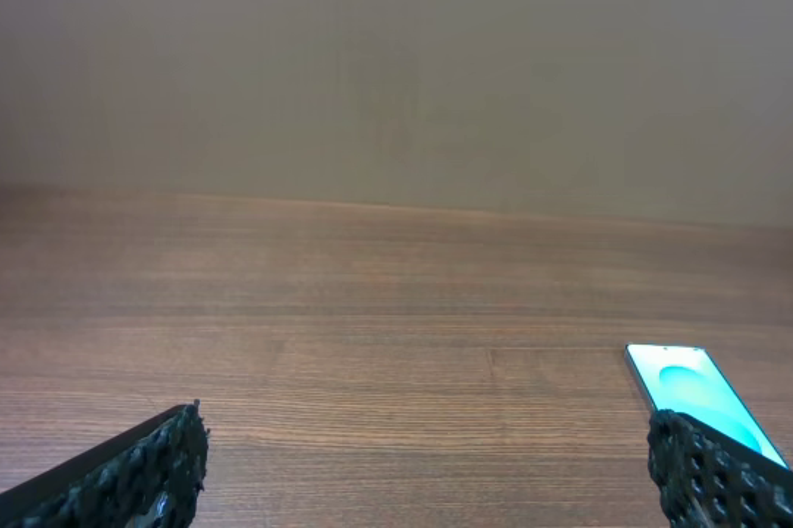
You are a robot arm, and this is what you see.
The approach-axis offset between the TCP and the phone is two hundred eighteen millimetres.
The left/right gap between the gripper fingers and the phone measures one hundred eighty-nine millimetres right.
